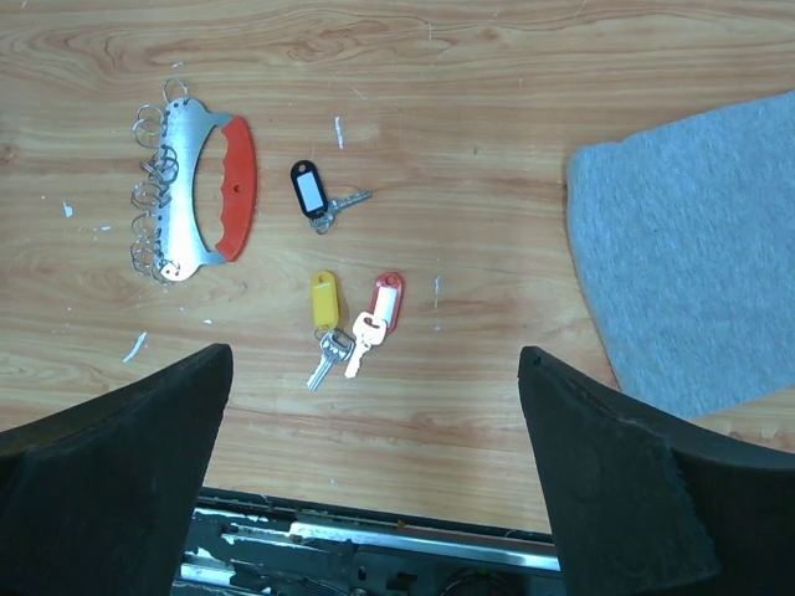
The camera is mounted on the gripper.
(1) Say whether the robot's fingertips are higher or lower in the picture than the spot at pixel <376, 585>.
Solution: Higher.
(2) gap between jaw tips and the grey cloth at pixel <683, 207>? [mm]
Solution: 272 mm.
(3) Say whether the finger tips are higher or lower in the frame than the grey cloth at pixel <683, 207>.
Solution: Lower.
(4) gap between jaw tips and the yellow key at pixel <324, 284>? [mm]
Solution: 232 mm.
